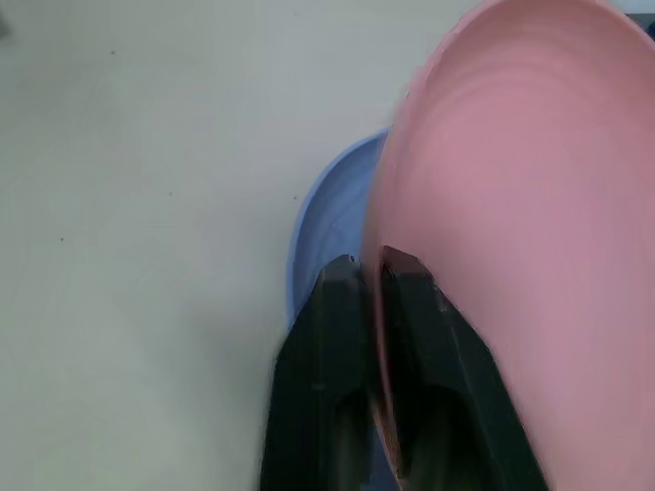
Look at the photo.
Prompt: What's the distance from my viewpoint to point x=454, y=106? Reply in plain English.
Response: Close to 12.2 cm.

Prompt: Point x=185, y=168: how much farther than point x=100, y=405? Reply in plain English.
Response: It's 5.5 cm deeper.

Prompt: Point x=596, y=21 — depth? Reply in plain English.
Response: I'd say 14.0 cm.

Prompt: Assess if point x=124, y=336 is at a larger distance from the camera than point x=480, y=368. Write 1 for yes and 0 for no.
Response: 1

Prompt: What's the camera depth reading for point x=533, y=80? Reply in plain English.
Response: 13.9 cm or so.

